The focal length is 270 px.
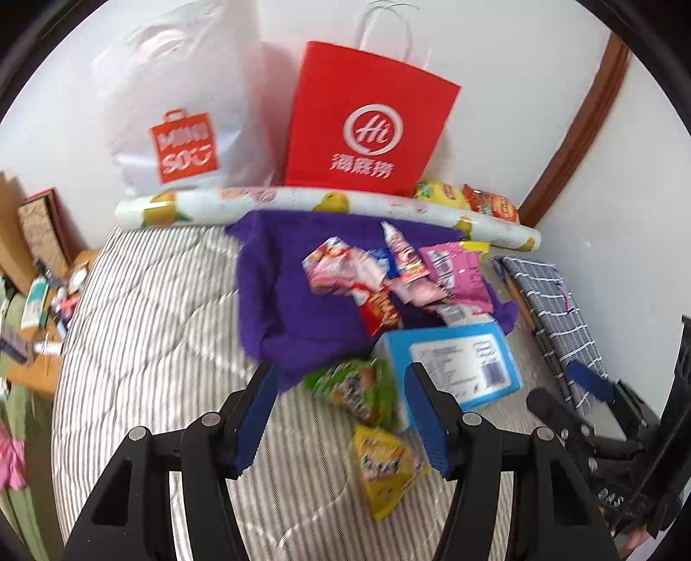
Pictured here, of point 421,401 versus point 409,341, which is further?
point 409,341

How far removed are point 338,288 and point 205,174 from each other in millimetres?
240

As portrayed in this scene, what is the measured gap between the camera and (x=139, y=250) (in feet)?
0.947

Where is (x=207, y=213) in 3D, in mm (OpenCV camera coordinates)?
(-181, -118, 314)

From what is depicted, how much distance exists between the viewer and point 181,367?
0.731 ft

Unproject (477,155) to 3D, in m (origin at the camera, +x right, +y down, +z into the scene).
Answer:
(0.318, -0.338, 0.489)

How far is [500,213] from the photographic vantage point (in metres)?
0.545

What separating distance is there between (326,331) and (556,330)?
0.392m

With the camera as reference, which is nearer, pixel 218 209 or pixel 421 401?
pixel 421 401

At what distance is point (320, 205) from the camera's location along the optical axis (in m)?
0.355

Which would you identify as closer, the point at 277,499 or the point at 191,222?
the point at 277,499

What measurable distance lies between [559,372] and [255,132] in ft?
1.924

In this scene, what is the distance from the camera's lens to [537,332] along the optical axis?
1.199 feet

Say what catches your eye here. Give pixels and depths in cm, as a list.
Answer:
- crumpled purple towel (277, 298): 29.3 cm
- yellow packet (385, 466): 17.2 cm
- striped bed (143, 345): 22.1 cm
- green packet (359, 389): 21.0 cm
- blue box (458, 367): 22.7 cm

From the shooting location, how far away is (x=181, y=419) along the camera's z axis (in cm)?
19.3

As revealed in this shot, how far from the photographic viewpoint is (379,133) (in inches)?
12.89

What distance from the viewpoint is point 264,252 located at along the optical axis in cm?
29.1

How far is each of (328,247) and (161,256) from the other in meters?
0.227
